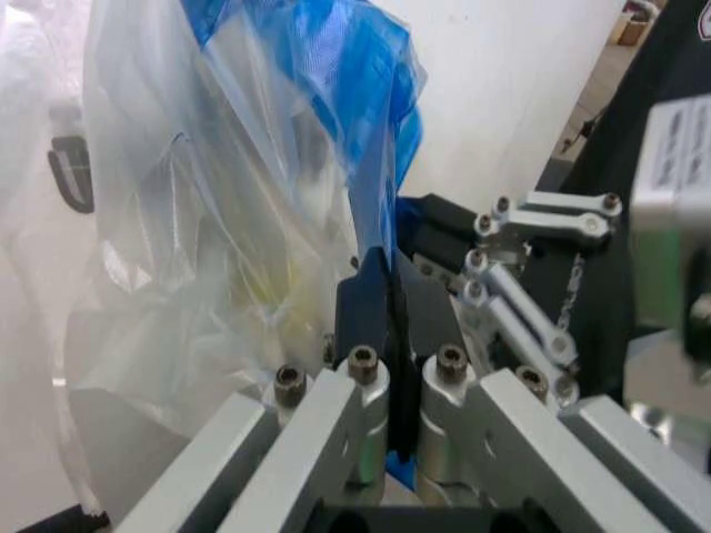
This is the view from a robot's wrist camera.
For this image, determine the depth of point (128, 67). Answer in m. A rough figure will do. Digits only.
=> 0.19
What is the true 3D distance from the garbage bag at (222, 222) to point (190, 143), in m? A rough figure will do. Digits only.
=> 0.04
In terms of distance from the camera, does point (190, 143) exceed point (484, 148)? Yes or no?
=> no
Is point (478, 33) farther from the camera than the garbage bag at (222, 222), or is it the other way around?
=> point (478, 33)
